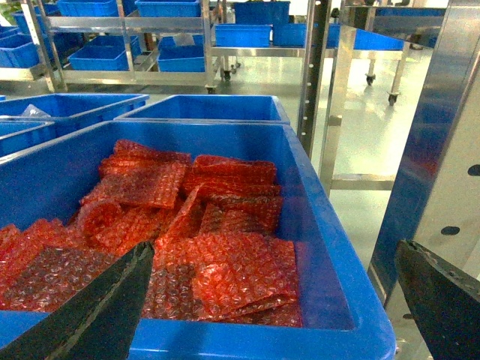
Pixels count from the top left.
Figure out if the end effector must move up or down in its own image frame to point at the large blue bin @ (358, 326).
Down.

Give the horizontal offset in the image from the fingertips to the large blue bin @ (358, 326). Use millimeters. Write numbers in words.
Forty millimetres right.

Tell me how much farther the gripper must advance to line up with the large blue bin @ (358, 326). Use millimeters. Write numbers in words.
Six millimetres.

